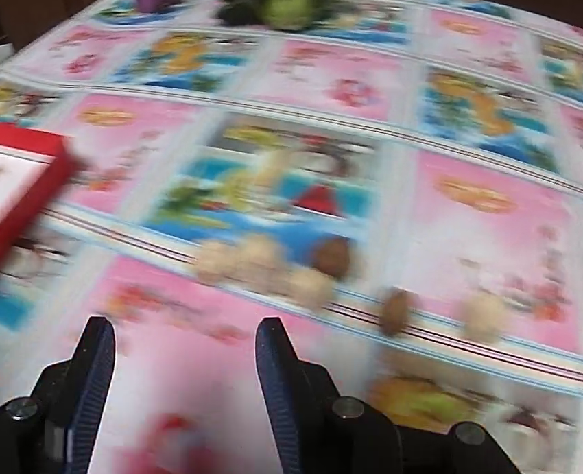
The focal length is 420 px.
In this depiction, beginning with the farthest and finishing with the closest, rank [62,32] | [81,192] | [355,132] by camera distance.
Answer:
1. [62,32]
2. [355,132]
3. [81,192]

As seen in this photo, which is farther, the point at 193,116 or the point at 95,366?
the point at 193,116

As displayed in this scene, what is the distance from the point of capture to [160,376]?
0.172 m

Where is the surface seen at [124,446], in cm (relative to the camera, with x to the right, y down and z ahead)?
(-6.3, 8.8, 14.9)

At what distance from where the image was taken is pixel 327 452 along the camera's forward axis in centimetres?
7.5

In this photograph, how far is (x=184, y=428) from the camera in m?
0.157

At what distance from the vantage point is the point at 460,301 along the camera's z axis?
20.3cm

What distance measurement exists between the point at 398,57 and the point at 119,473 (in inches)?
15.58

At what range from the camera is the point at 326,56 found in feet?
1.220

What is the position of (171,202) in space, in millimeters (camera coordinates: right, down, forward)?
(-71, -20, 244)

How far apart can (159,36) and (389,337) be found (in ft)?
1.304

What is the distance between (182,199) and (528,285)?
210mm

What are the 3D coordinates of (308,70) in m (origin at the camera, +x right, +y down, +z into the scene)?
(0.020, -0.143, 0.351)

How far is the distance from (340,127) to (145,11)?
35.9 cm

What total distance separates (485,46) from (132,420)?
18.66 inches

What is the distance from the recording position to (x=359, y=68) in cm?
35.6

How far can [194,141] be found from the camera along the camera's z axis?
0.929ft

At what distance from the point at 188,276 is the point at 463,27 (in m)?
0.430

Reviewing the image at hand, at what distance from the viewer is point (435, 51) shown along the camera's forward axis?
0.391 metres

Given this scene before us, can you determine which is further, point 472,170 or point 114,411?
point 472,170

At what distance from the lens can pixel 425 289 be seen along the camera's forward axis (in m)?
0.208

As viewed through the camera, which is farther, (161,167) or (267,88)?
(267,88)

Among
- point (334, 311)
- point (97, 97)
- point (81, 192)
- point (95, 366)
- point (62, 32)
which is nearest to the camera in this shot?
point (95, 366)
